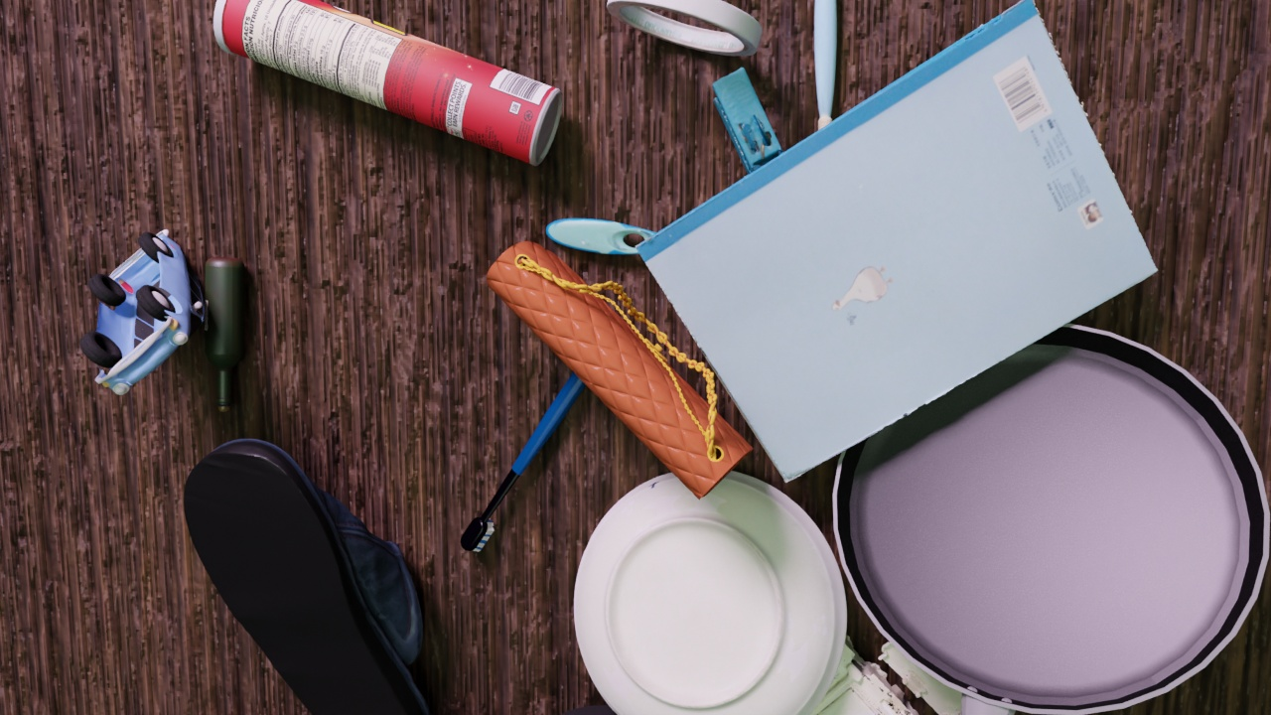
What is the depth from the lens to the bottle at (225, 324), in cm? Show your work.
Opposite edges: (225, 257), (225, 410)
Physical span parallel to the image plane ≈ 10.5 cm
Span in pixels = 410 - 257 = 153 px
Focal length ≈ 910 px
Depth = focal length · physical span / span in pixels = 910 · 10.5 / 153 = 62.5 cm
